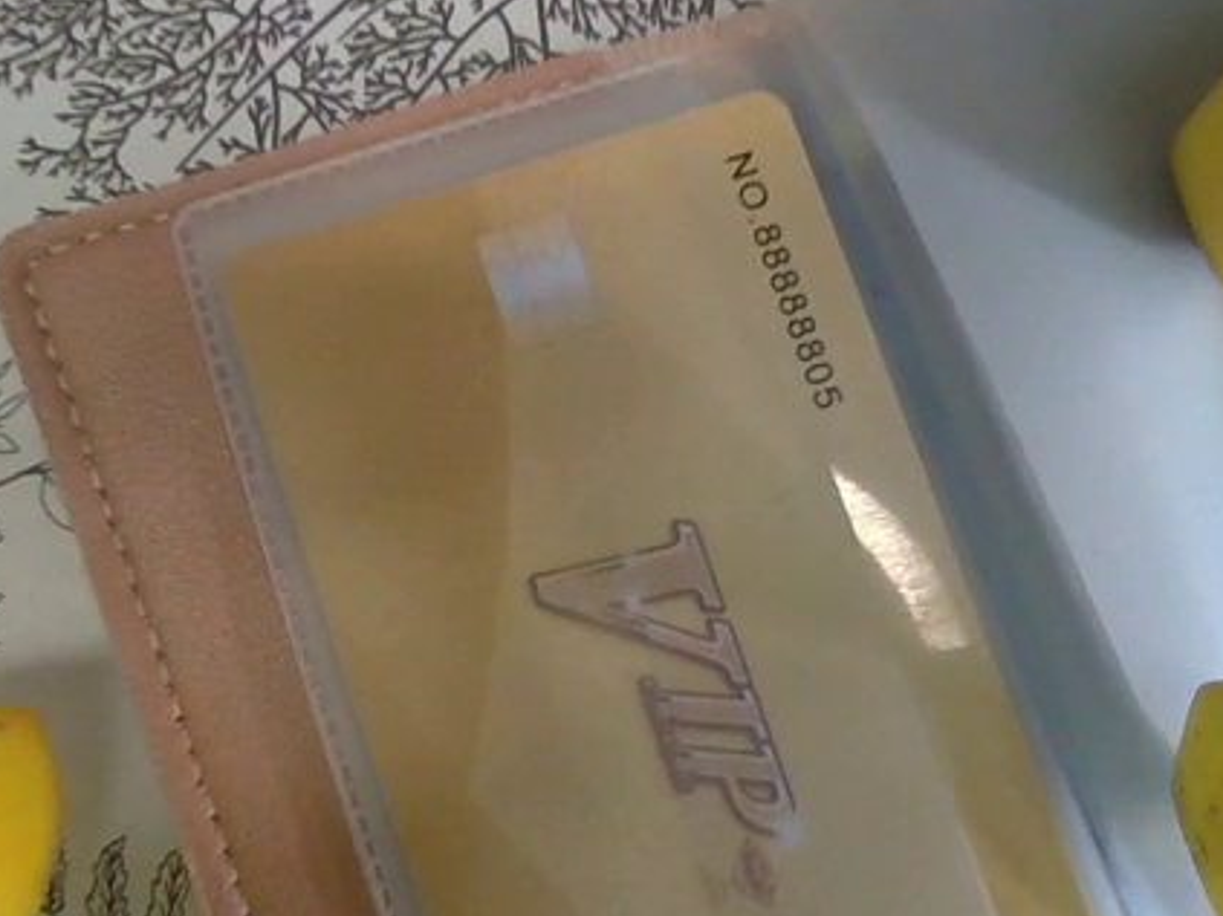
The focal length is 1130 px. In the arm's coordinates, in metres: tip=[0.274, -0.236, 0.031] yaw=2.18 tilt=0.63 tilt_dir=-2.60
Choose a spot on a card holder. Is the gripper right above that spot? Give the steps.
Card holder: at (122, 515)
Spot straight below the gripper: (611, 739)
Gap right in the picture ≈ -0.042 m
Gap up in the picture ≈ 0.020 m
Picture right, in the arm's axes = (cos(yaw), sin(yaw)) = (cos(2.18), sin(2.18)) = (-0.572, 0.820)
Picture up, in the arm's axes = (-sin(yaw), cos(yaw)) = (-0.820, -0.572)
Move = gap right * picture right + gap up * picture up = -0.042 * (-0.572, 0.820) + 0.020 * (-0.820, -0.572) = (0.008, -0.046) m
New position = tip + move = (0.274, -0.236) + (0.008, -0.046) = (0.282, -0.282) m
Length of the move = sqrt(0.008^2 + (-0.046)^2) = 0.047 m
Lined up (within 0.02 m)? 0.047 >= 0.02, so no
